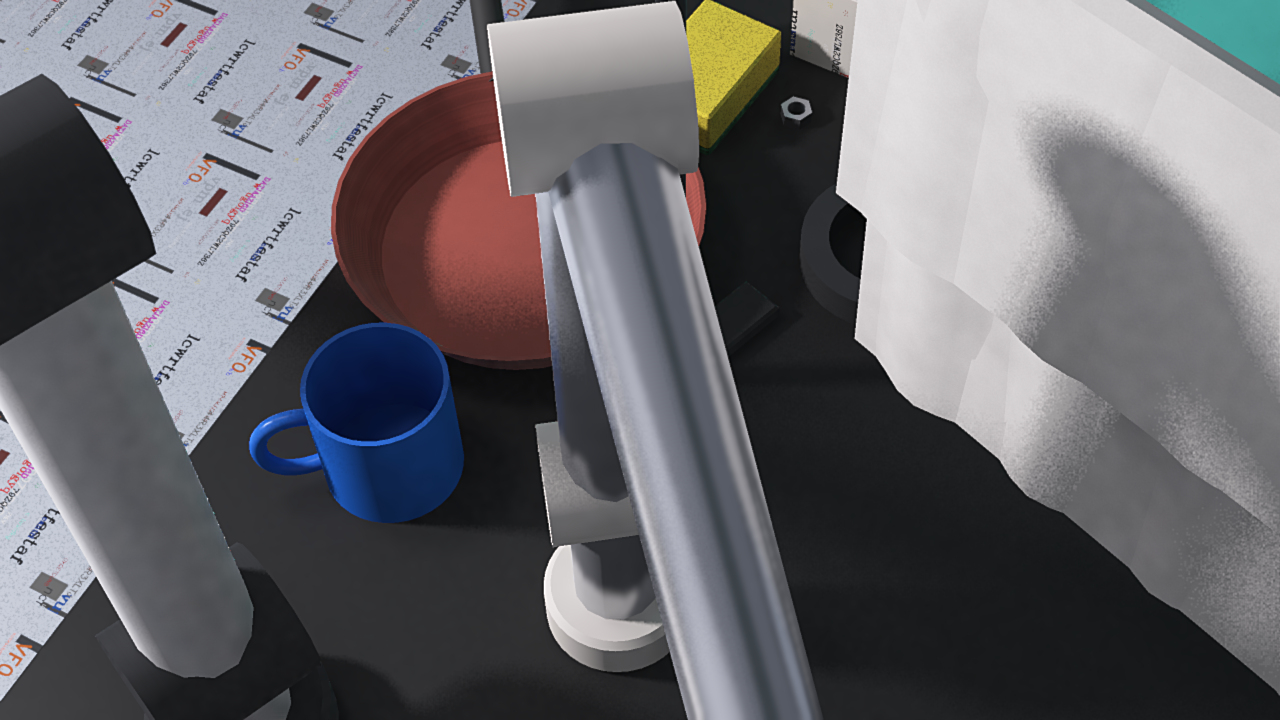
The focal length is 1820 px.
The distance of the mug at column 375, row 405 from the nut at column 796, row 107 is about 37 cm.
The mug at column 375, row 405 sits 112 cm from the camera.
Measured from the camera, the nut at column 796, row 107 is 126 cm away.
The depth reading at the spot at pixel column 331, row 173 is 208 cm.
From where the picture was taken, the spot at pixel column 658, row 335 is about 64 cm away.
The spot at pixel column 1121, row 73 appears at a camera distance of 65 cm.
